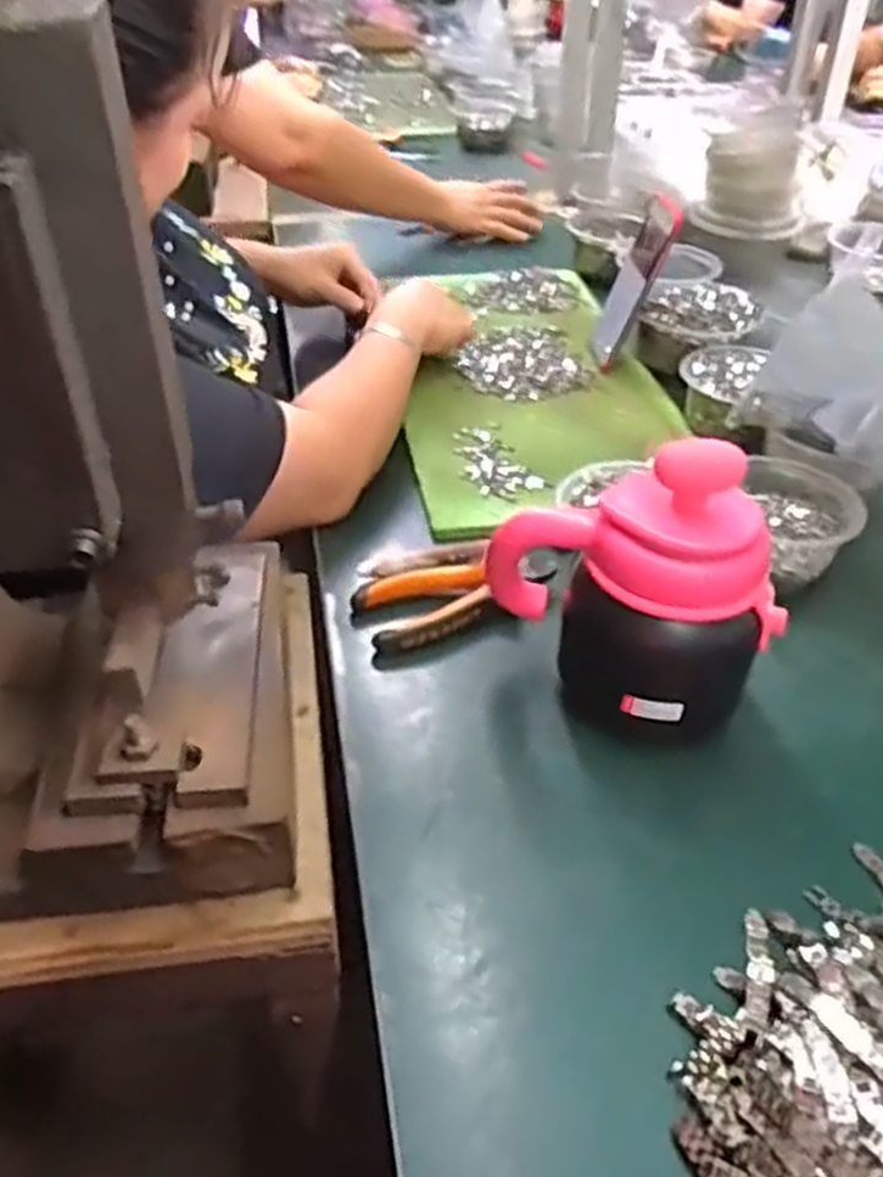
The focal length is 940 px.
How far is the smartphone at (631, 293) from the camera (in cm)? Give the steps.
Edges: (673, 198), (597, 366)
Actual size across the line of sight ≈ 18.5 cm
Apparent size = √((673 − 597)² + (366 − 198)²) = 184 px
Depth = focal length × actual size / apparent size = 940 × 18.5 / 184 = 94.5 cm
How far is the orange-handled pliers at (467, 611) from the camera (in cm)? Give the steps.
Edges: (353, 613), (558, 570)
Actual size across the line of sight ≈ 15.0 cm
Apparent size = √((558 − 353)² + (613 − 570)²) = 209 px
Depth = focal length × actual size / apparent size = 940 × 15.0 / 209 = 67.5 cm
